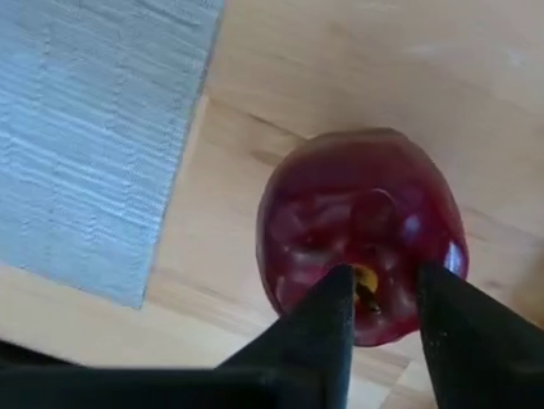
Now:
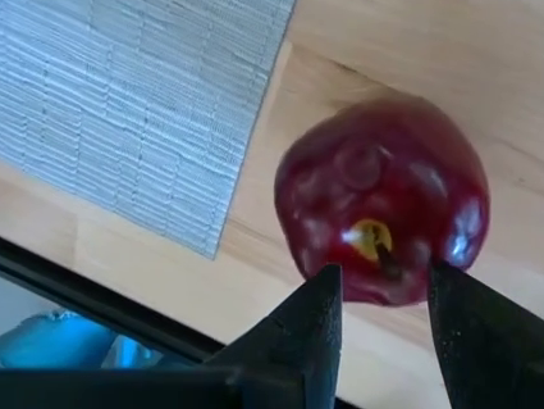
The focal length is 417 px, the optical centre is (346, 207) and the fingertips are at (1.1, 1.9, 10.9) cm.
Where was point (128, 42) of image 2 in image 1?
[29, 96]
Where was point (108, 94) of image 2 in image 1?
[10, 148]
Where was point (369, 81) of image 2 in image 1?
[287, 133]
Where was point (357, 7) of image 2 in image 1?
[272, 63]
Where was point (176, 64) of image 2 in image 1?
[84, 118]
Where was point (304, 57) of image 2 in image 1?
[222, 110]
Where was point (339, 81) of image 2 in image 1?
[259, 133]
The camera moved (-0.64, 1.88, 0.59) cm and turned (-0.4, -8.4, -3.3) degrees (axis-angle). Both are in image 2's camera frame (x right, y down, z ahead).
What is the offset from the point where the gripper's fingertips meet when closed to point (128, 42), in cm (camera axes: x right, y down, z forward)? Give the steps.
Same point in image 1: (29, 96)
Lens distortion: small
Corrected for the turn = (29, 96) rotated by (0.4, 8.4, 3.3) degrees = (122, 88)
Shift in y = 88 − 42 = 46 px
Pixels from centre = 88 − 207 = -119 px
Depth = (focal length × move down − pixels from centre × move ahead) ÷ shift = (417 × 1.88 − (-119) × 0.59) ÷ 46 = (783.96 − (-70.21)) ÷ 46 = 854.17 ÷ 46 = 18.6 cm
Right of the camera = (x − centre x) × depth ÷ focal length = (128 − 346) × 18.6 ÷ 417 = -9.7 cm
Down from the camera = (y − centre y) × depth ÷ focal length = (42 − 207) × 18.6 ÷ 417 = -7.4 cm
Offset = (right, down, depth) − fingertips = (-9.7, -7.4, 18.6) − (1.1, 1.9, 10.9) = (-10.8, -9.3, 7.7) cm
Would the fingertips close on that exact spot? no
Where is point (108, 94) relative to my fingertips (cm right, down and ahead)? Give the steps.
Same point in image 1: (10, 148)
Lens distortion: small
Corrected for the turn = (10, 148) rotated by (0.4, 8.4, 3.3) degrees = (104, 135)
Shift in y = 135 − 94 = 41 px
Pixels from centre = 135 − 207 = -72 px
Depth = (focal length × move down − pixels from centre × move ahead) ÷ shift = (417 × 1.88 − (-72) × 0.59) ÷ 41 = (783.96 − (-42.48)) ÷ 41 = 826.44 ÷ 41 = 20.2 cm
Right of the camera = (x − centre x) × depth ÷ focal length = (108 − 346) × 20.2 ÷ 417 = -11.5 cm
Down from the camera = (y − centre y) × depth ÷ focal length = (94 − 207) × 20.2 ÷ 417 = -5.5 cm
Offset = (right, down, depth) − fingertips = (-11.5, -5.5, 20.2) − (1.1, 1.9, 10.9) = (-12.6, -7.4, 9.3) cm
Would the fingertips close on that exact spot? no
